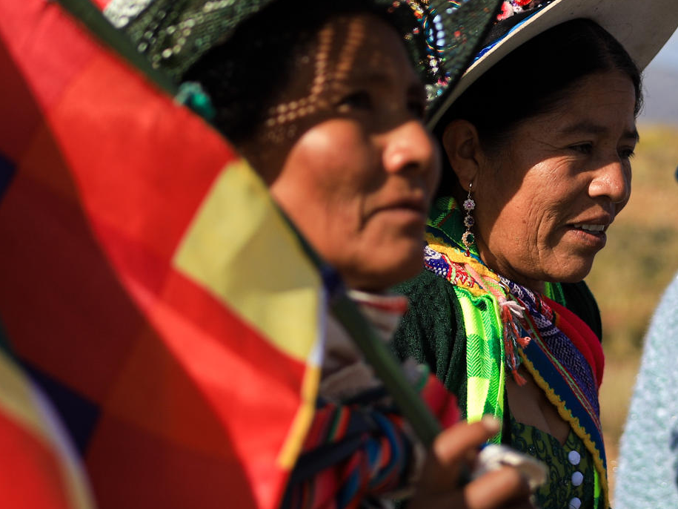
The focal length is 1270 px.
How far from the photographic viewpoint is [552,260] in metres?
2.36

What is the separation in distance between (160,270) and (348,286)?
305mm

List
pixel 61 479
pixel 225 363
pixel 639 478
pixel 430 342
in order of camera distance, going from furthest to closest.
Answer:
pixel 639 478 → pixel 430 342 → pixel 225 363 → pixel 61 479

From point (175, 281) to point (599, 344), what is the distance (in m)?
1.49

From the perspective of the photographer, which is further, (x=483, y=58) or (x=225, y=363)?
(x=483, y=58)

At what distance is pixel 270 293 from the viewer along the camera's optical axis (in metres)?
1.28

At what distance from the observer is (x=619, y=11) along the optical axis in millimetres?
2520

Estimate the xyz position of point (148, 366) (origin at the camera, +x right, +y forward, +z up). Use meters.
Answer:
(-0.18, 1.27, -0.11)

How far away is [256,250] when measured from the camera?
1.28m

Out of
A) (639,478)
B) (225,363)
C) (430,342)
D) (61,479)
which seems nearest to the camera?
(61,479)

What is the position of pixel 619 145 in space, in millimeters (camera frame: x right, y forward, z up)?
(539, 2398, 209)

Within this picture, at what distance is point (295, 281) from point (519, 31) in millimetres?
1112

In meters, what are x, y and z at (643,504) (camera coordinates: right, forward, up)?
(0.75, 3.06, -0.62)

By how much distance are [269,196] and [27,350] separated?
0.91 ft

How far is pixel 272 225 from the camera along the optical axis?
129cm

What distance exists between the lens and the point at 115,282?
129cm

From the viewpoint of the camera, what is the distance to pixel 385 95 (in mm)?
1507

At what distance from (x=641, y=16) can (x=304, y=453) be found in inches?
61.7

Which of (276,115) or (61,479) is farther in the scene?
(276,115)

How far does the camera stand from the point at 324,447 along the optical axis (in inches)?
54.5

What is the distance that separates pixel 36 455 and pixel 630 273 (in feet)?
54.2

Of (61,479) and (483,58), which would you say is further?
(483,58)

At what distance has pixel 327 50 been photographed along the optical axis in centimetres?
150
